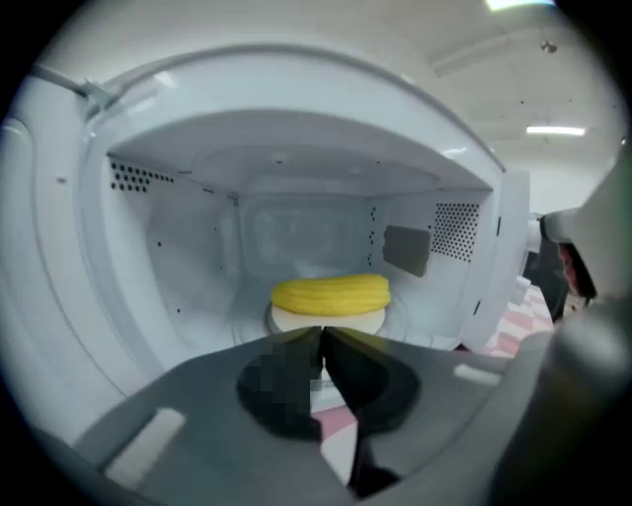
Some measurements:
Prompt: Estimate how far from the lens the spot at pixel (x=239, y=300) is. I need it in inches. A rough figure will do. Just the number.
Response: 8

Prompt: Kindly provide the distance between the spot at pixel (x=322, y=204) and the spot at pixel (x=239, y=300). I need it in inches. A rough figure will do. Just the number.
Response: 10

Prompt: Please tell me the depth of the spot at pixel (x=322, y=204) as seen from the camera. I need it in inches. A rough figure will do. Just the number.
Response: 13

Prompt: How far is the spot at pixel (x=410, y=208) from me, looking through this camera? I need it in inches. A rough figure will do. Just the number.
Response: 9

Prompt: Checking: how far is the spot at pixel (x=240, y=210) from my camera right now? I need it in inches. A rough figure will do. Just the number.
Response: 11

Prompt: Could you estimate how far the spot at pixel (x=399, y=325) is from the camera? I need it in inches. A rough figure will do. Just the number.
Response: 6

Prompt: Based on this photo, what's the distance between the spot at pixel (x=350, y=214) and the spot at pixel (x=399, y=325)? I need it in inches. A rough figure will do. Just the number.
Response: 10

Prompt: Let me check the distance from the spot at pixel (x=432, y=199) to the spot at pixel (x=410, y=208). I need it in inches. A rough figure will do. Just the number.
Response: 2

